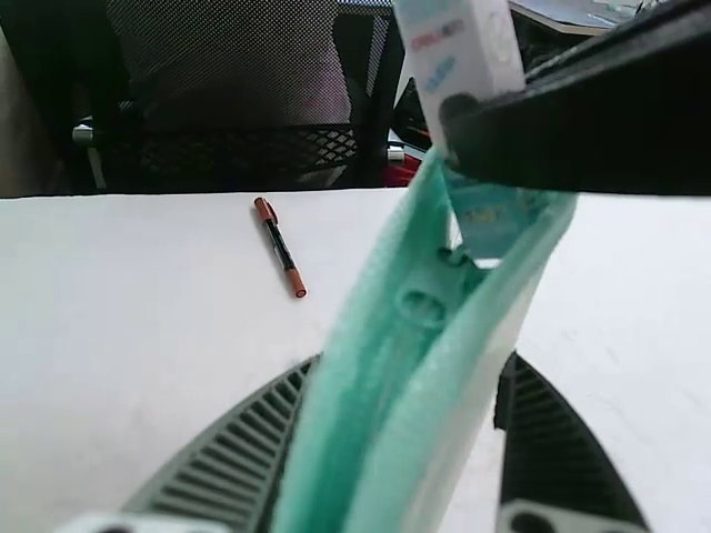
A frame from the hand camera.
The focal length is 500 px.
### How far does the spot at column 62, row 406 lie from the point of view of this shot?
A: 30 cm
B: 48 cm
A

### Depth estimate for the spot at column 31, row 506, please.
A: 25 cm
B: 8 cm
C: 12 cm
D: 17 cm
A

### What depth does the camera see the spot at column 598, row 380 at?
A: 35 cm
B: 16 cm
A

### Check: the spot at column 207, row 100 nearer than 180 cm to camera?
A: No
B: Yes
B

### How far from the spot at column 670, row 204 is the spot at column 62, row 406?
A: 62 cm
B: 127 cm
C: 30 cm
A

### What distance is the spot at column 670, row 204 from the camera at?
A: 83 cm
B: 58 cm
B

